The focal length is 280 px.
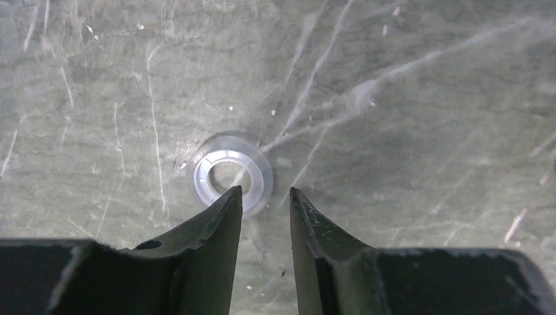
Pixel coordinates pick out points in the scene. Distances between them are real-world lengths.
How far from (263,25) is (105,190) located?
13.8cm

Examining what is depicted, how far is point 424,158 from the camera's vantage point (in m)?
0.157

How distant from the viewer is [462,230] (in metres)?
0.172

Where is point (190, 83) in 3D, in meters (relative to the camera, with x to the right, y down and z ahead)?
(-0.046, -0.040, 0.149)

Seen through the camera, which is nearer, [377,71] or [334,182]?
[377,71]

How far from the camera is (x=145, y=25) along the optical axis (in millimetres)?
140

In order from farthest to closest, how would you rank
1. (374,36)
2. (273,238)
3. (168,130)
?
(273,238), (168,130), (374,36)

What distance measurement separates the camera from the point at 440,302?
3.0cm

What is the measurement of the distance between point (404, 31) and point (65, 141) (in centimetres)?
19.6

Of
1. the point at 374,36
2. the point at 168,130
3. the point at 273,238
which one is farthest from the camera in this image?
the point at 273,238

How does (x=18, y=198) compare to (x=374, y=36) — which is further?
(x=18, y=198)

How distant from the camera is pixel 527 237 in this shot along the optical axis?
0.562 feet

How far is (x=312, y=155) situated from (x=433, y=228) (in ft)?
0.293

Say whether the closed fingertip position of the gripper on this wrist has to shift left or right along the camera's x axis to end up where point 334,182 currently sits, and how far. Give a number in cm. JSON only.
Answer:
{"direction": "right", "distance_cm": 4.0}

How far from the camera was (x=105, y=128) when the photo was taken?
6.37 inches

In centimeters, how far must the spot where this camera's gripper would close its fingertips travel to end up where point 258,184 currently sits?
2.0

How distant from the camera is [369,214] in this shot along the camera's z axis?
0.564 feet

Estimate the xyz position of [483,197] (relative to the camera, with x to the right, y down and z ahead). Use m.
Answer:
(0.120, 0.022, 0.163)

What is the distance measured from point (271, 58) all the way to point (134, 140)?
9.2 cm

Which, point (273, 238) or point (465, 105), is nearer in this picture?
point (465, 105)

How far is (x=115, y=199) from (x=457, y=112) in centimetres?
20.7

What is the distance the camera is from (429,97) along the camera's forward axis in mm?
145

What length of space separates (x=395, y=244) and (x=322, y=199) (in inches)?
2.23

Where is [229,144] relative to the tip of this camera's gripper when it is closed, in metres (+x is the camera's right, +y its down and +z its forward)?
(-0.021, -0.026, 0.011)

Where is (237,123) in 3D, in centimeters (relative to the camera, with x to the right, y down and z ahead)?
(-2.2, -2.0, 15.6)

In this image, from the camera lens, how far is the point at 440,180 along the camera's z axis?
0.161 metres

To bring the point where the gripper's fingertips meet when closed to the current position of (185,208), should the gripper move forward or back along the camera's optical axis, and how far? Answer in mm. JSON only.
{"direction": "forward", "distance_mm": 29}
